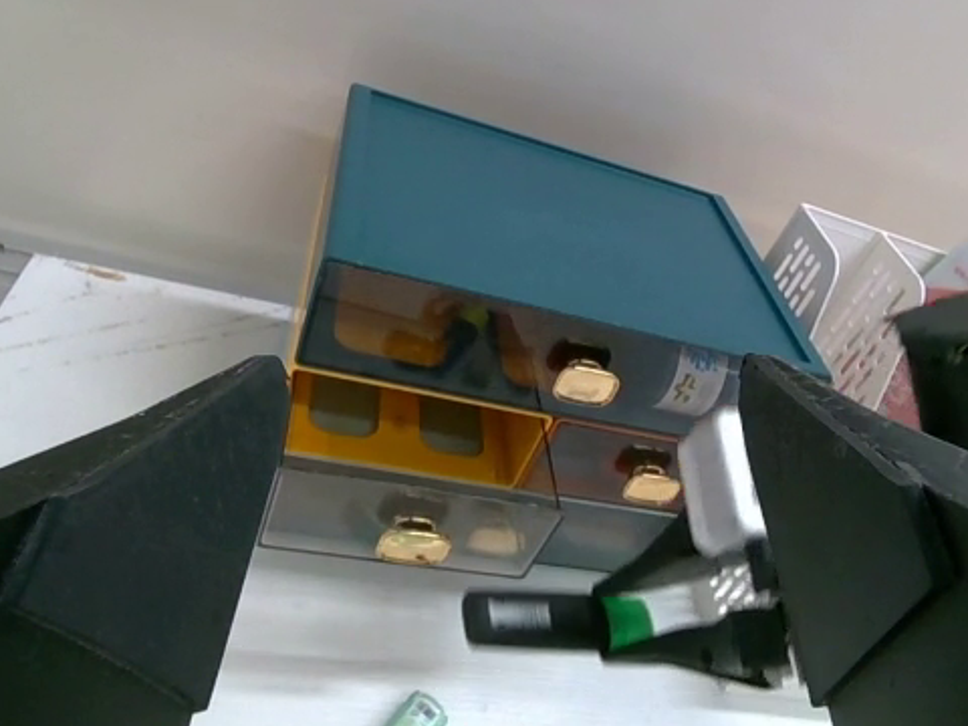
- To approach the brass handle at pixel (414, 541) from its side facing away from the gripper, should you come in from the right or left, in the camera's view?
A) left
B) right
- A)
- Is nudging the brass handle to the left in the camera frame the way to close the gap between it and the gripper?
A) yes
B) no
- B)
